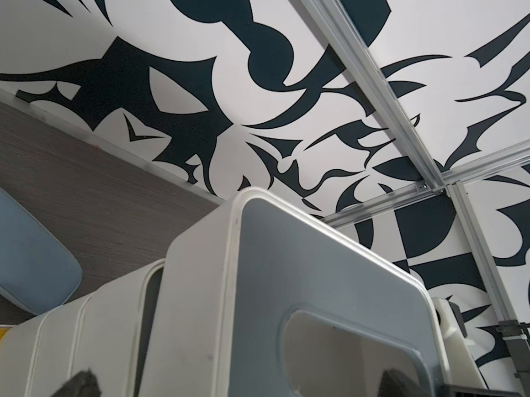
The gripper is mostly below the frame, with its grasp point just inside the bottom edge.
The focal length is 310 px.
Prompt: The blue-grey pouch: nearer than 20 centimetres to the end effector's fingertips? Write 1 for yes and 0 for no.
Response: 0

